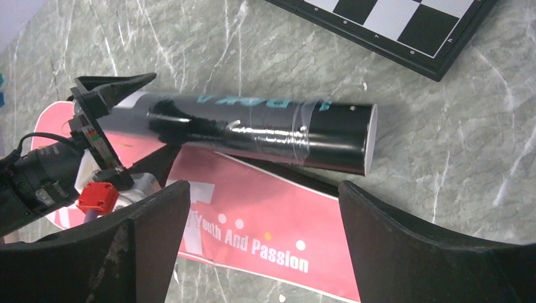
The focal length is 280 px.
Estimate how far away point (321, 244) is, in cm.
27.5
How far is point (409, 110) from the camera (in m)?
0.263
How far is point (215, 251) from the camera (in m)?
0.341
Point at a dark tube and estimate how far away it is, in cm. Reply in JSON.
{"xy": [311, 134], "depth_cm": 23.7}
